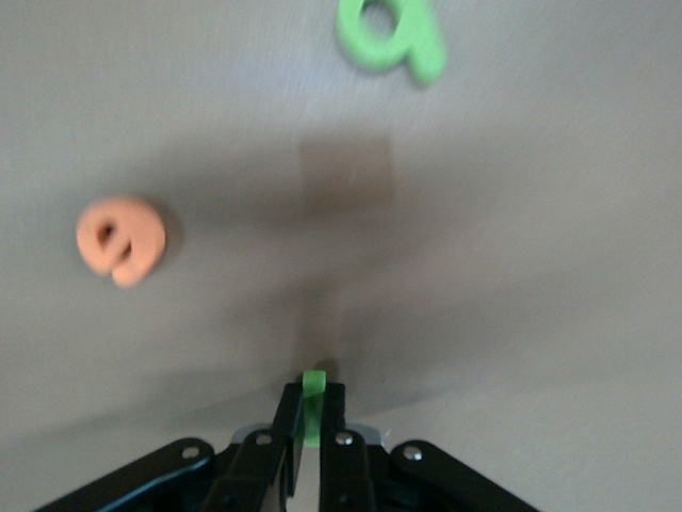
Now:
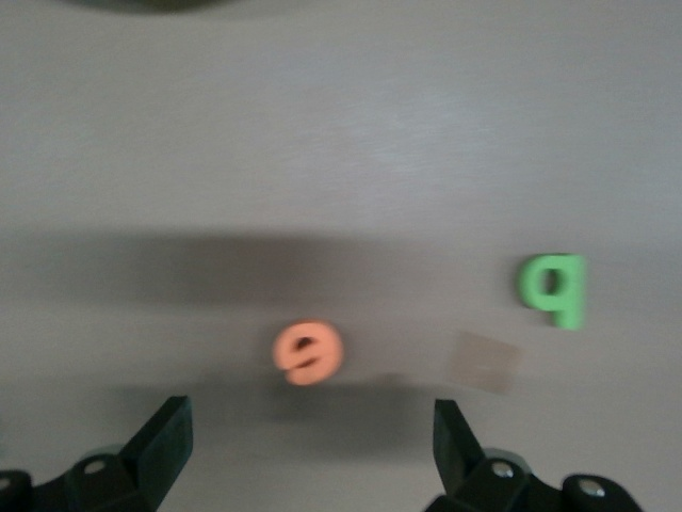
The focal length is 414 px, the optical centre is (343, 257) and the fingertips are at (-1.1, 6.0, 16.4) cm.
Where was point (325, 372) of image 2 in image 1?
[149, 257]
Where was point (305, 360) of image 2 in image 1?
[119, 248]
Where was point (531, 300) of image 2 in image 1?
[365, 57]
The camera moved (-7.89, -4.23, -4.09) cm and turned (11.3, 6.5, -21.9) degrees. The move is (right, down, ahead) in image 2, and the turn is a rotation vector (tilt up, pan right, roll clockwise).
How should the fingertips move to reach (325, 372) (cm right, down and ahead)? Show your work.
In image 1: (149, 257)
Lens distortion: small
With the camera's turn undone = (149, 257) rotated by (-11.3, -6.5, 21.9) degrees = (88, 253)
Parallax in x = 88 − 325 = -237 px
Pixels from centre = 88 − 343 = -255 px
Depth = (focal length × move right − pixels from centre × move ahead) ÷ parallax = (414 × (-7.89) − (-255) × (-4.09)) ÷ (-237) = (-3266.46 − 1042.95) ÷ (-237) = -4309.41 ÷ (-237) = 18.2 cm
Right of the camera = (x − centre x) × depth ÷ focal length = (325 − 343) × 18.2 ÷ 414 = -0.8 cm
Down from the camera = (y − centre y) × depth ÷ focal length = (372 − 257) × 18.2 ÷ 414 = 5.1 cm
Offset = (right, down, depth) − fingertips = (-0.8, 5.1, 18.2) − (-1.1, 6.0, 16.4) = (0.3, -0.9, 1.8) cm
Between the fingers? no
